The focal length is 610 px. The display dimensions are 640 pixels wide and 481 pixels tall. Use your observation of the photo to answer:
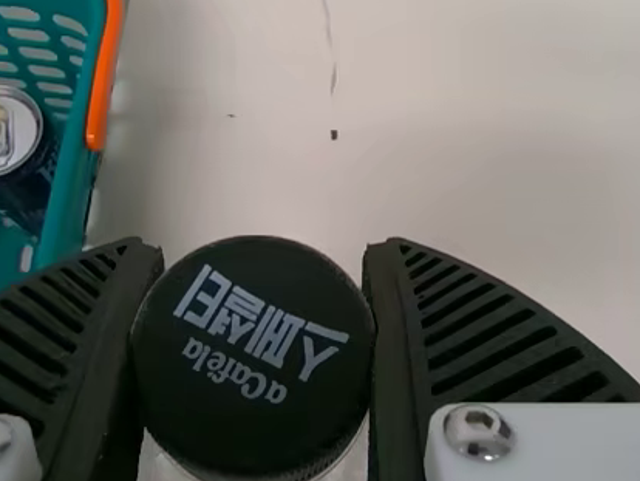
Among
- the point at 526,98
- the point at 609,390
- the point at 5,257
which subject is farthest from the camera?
the point at 5,257

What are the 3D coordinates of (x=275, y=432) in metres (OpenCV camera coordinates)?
(-0.006, 0.028, 0.090)

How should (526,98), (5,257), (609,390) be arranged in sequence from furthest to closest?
(5,257)
(526,98)
(609,390)

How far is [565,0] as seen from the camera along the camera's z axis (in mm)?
386

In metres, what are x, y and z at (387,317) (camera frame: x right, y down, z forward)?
(0.011, 0.013, 0.100)

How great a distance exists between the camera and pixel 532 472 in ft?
0.214

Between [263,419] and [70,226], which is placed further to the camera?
[70,226]

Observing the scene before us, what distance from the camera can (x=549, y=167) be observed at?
351 mm

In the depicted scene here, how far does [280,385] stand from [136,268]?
1.51 inches

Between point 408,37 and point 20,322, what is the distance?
323 millimetres

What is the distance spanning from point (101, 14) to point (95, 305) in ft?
0.760

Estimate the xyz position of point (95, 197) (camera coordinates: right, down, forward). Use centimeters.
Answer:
(-12.2, -2.4, 32.2)

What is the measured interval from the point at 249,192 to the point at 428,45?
146 millimetres

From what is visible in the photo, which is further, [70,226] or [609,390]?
[70,226]

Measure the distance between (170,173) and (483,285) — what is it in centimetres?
25.4

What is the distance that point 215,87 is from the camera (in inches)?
13.66

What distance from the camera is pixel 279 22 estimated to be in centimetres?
36.3

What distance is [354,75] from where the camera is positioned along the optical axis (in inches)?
14.06

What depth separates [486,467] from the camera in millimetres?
66

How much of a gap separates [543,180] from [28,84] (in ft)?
1.154

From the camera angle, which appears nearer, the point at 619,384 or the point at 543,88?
the point at 619,384

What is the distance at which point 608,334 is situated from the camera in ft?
1.070

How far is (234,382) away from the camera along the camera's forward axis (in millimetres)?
92
